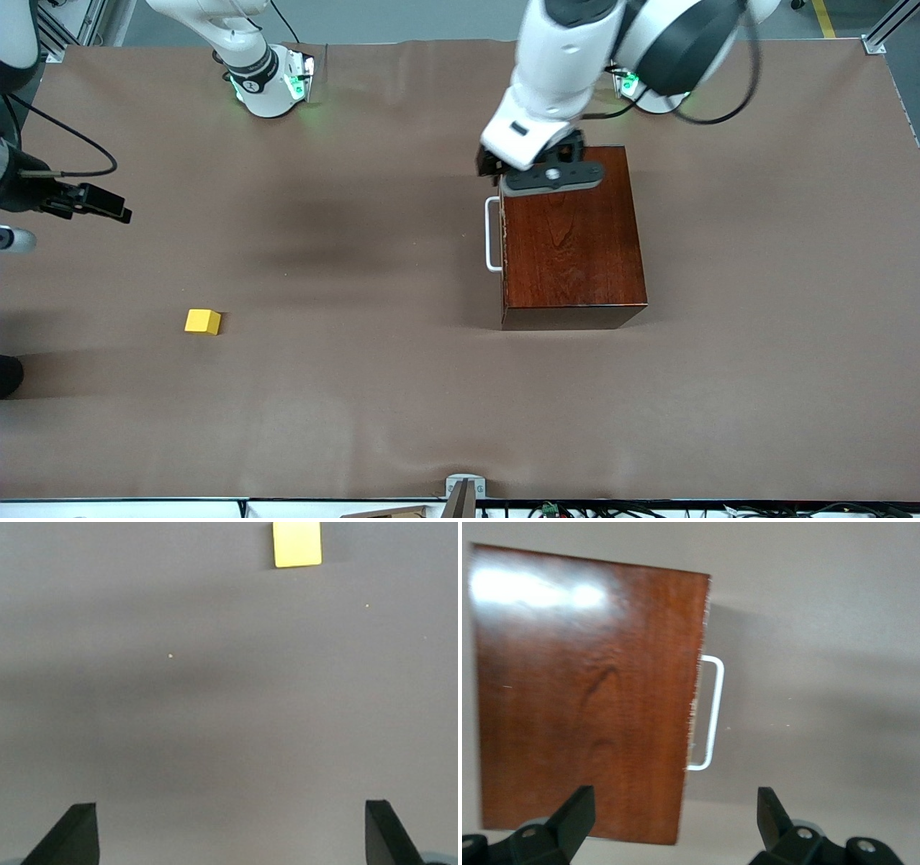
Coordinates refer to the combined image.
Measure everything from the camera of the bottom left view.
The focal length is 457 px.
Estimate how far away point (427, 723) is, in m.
0.58
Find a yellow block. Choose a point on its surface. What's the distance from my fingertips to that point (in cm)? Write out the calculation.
Where the fingertips would meet: at (232, 810), depth ~ 16.4 cm
Yellow block: at (297, 543), depth ~ 48.3 cm
Ahead = object depth - fingertip depth = 48.3 - 16.4 = 31.9 cm
Right of the fingertips ~ 4.8 cm
Down from the fingertips ~ -16.6 cm
Total distance = sqrt(ahead**2 + right**2 + down**2) = sqrt(31.9**2 + 4.8**2 + (-16.6)**2) = 36.3 cm
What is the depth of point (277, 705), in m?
0.58
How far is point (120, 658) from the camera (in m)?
0.57
